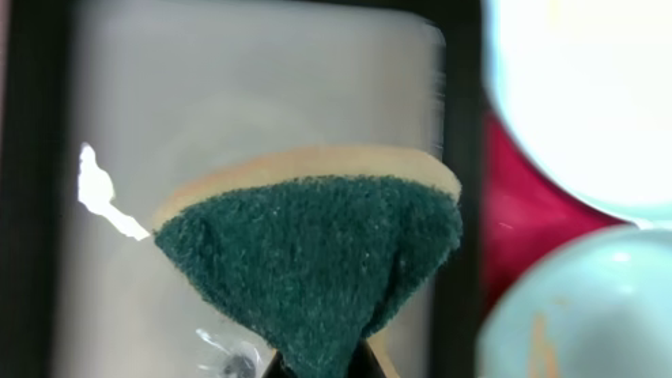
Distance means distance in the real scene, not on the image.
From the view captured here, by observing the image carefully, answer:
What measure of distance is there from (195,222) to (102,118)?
0.148 metres

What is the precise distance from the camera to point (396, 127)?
216mm

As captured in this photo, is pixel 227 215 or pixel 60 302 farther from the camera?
pixel 60 302

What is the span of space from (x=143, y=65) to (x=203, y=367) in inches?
5.57

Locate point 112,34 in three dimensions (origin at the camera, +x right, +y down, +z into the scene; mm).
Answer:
(-103, -71, 202)

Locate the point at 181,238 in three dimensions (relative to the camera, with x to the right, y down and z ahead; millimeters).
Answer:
(-29, 9, 81)

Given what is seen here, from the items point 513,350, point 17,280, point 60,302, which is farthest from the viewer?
point 513,350

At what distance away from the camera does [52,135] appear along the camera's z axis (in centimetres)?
19.1

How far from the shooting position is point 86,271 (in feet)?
0.637

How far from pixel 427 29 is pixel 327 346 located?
0.593 ft

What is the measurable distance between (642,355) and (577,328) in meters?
0.039

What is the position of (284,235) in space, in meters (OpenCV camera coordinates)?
(-0.009, 0.009, 0.081)

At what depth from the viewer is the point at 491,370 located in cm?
21.3

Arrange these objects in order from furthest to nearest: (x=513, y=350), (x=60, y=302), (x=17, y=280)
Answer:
(x=513, y=350) → (x=60, y=302) → (x=17, y=280)

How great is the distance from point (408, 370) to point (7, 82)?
8.32 inches

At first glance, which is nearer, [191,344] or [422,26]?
[191,344]

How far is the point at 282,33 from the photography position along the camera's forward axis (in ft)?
0.694

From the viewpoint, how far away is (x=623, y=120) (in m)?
0.230

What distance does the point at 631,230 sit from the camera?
0.224m

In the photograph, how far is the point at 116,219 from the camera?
0.197 m

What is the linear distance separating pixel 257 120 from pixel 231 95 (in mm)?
17

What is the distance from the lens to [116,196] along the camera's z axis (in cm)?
19.8

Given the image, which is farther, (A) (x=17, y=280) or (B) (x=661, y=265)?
(B) (x=661, y=265)
